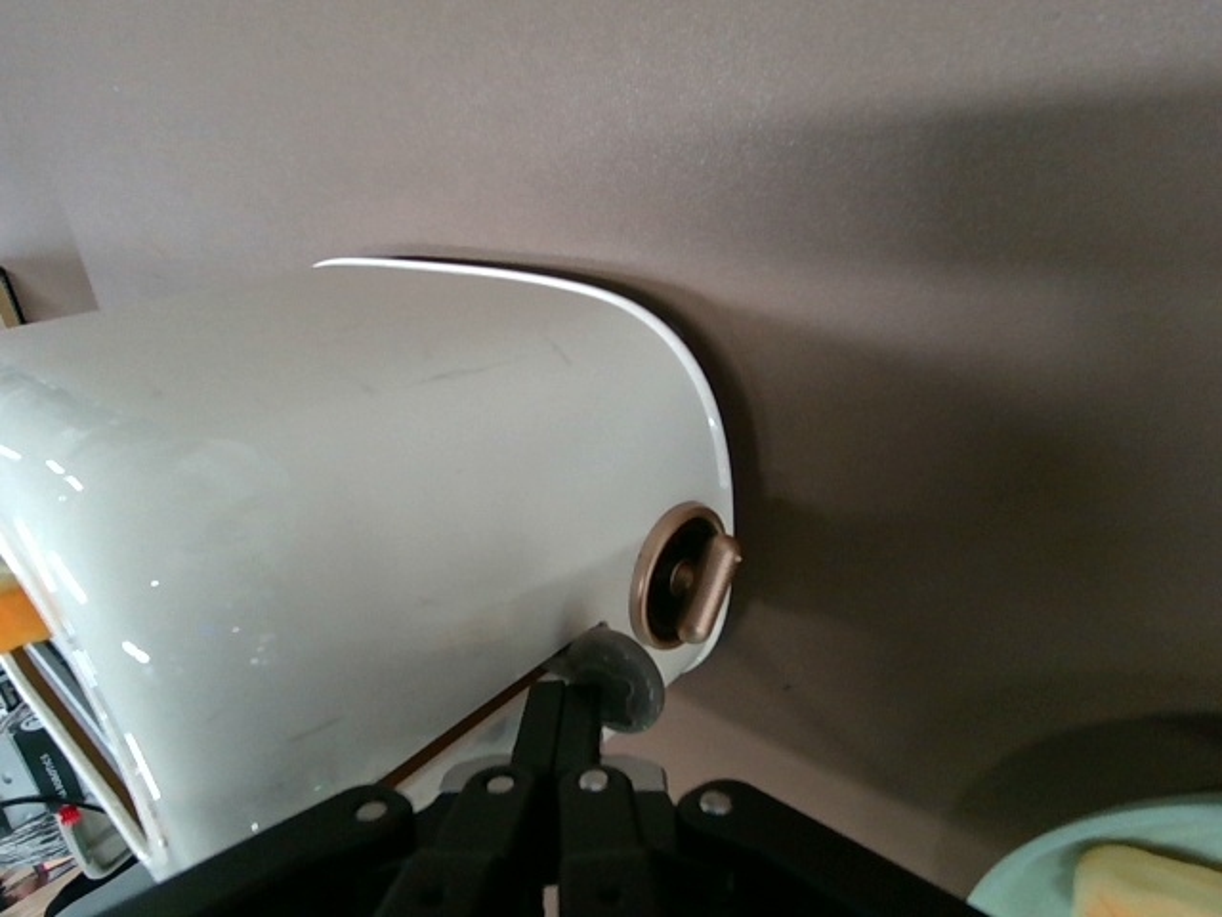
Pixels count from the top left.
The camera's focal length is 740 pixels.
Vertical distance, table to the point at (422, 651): 11.9 cm
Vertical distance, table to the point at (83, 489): 15.2 cm
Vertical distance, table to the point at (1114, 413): 0.0 cm
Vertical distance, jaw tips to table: 9.4 cm
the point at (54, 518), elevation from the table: 15.7 cm
